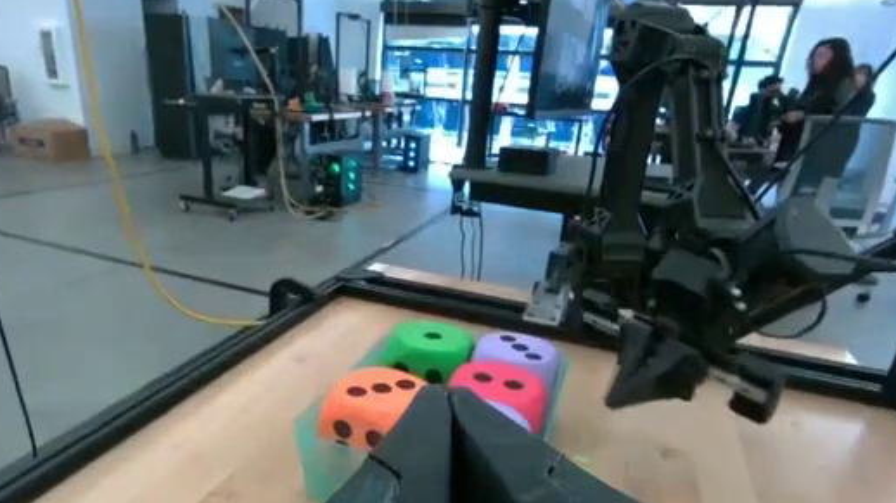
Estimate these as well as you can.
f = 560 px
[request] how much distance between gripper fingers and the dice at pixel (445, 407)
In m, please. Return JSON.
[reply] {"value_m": 0.013}
